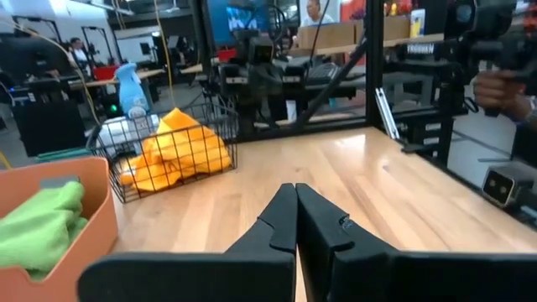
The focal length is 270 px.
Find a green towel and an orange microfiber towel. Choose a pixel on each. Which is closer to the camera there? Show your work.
Green towel: pixel (42, 226), depth ≈ 31.6 cm
Orange microfiber towel: pixel (185, 152), depth ≈ 57.2 cm
Depths: 31.6 < 57.2
Closer: green towel
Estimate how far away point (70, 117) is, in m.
3.65
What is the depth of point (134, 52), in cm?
491.4
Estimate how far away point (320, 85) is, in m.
1.14
